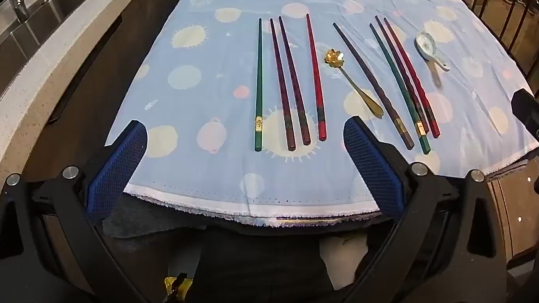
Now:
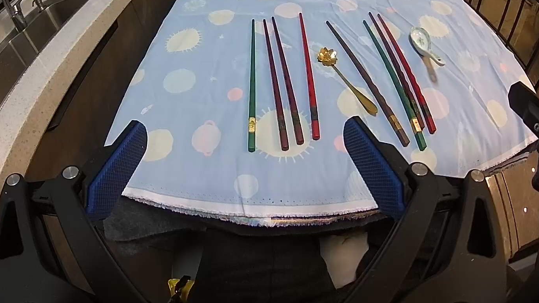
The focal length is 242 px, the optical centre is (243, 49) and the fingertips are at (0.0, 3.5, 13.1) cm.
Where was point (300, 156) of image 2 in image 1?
[307, 157]
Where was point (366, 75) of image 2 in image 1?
[372, 77]
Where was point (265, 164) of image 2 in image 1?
[272, 163]
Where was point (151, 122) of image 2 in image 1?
[155, 118]
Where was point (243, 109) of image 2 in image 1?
[250, 107]
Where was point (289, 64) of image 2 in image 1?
[296, 63]
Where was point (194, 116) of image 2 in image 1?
[199, 113]
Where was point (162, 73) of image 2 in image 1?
[167, 68]
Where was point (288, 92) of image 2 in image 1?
[295, 92]
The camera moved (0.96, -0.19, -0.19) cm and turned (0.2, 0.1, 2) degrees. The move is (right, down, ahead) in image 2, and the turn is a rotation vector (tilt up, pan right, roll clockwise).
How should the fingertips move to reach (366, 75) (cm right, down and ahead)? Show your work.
Match in image 1: (372, 77)
Lens distortion: too large to triangulate
Estimated depth ≈ 27.7 cm
Right of the camera ≈ 15.6 cm
Down from the camera ≈ 3.3 cm
Offset = (right, down, depth) - fingertips = (15.6, 3.3, 27.7) - (0.0, 3.5, 13.1) = (15.6, -0.2, 14.6) cm
If I closed now, would that point be between the fingertips? no
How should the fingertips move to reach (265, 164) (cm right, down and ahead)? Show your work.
Match in image 1: (272, 163)
Lens distortion: small
Corrected for the turn = (272, 163) rotated by (-0.2, -0.1, -2) degrees = (276, 163)
Shift in x = 276 - 265 = 11 px
Pixels from centre = 276 - 243 = 33 px
Depth = (focal length · move right - pixels from centre · move ahead) / shift = (242 · 0.96 - 33 · (-0.19)) / 11 = (232.32 - (-6.27)) / 11 = 238.59 / 11 = 21.7 cm
Right of the camera ≈ 2.2 cm
Down from the camera ≈ 11.3 cm
Offset = (right, down, depth) - fingertips = (2.2, 11.3, 21.7) - (0.0, 3.5, 13.1) = (2.2, 7.8, 8.6) cm
If I closed now, would that point be between the fingertips? no
